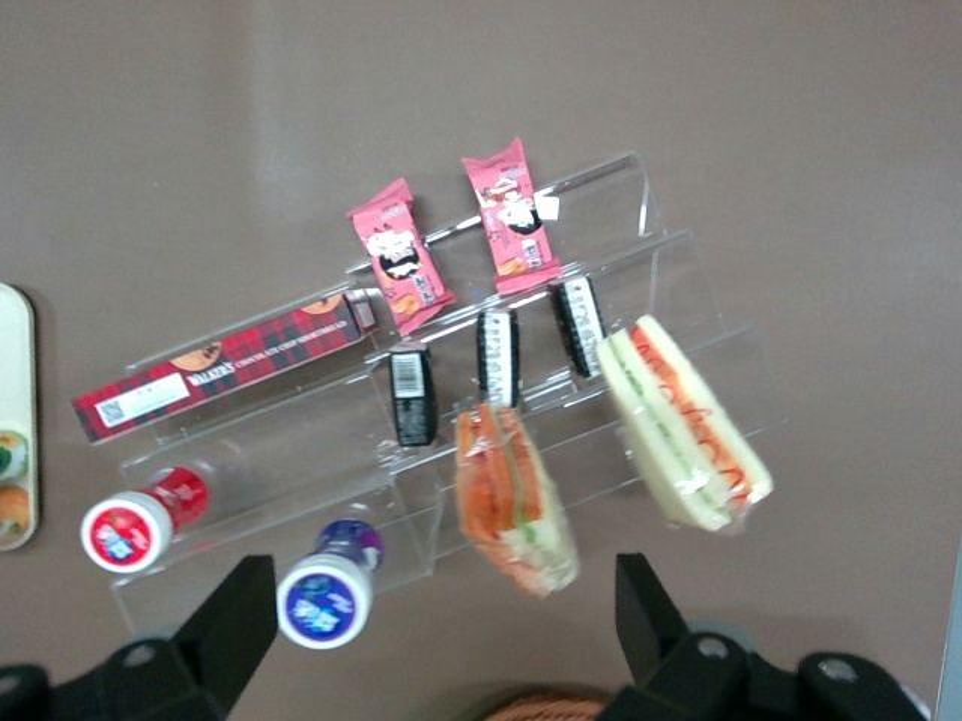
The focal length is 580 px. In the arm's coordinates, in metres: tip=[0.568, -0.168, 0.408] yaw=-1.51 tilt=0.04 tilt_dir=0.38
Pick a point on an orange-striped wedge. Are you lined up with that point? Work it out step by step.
Orange-striped wedge: at (516, 496)
Where the gripper would land: (480, 402)
Gap right in the image ≈ 0.022 m
Gap up in the image ≈ -0.042 m
Image right, in the arm's axes = (cos(yaw), sin(yaw)) = (cos(-1.51), sin(-1.51)) = (0.061, -0.998)
Image up, in the arm's axes = (-sin(yaw), cos(yaw)) = (0.998, 0.061)
Move = gap right × image right + gap up × image up = 0.022 × (0.061, -0.998) + (-0.042) × (0.998, 0.061) = (-0.041, -0.025) m
Target = tip + move = (0.568, -0.168) + (-0.041, -0.025) = (0.527, -0.193) m
Distance to move = √((-0.041)² + (-0.025)²) = 0.048 m
Lined up (within 0.02 m)? 0.048 ≥ 0.02, so no
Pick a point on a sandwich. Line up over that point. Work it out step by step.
Sandwich: at (686, 424)
Where the gripper would land: (480, 402)
Gap right in the image ≈ 0.128 m
Gap up in the image ≈ -0.007 m
Image right, in the arm's axes = (cos(yaw), sin(yaw)) = (cos(-1.51), sin(-1.51)) = (0.061, -0.998)
Image up, in the arm's axes = (-sin(yaw), cos(yaw)) = (0.998, 0.061)
Move = gap right × image right + gap up × image up = 0.128 × (0.061, -0.998) + (-0.007) × (0.998, 0.061) = (0.001, -0.128) m
Target = tip + move = (0.568, -0.168) + (0.001, -0.128) = (0.569, -0.296) m
Distance to move = √(0.001² + (-0.128)²) = 0.128 m
Already lined up (within 0.02 m)? 0.128 ≥ 0.02, so no
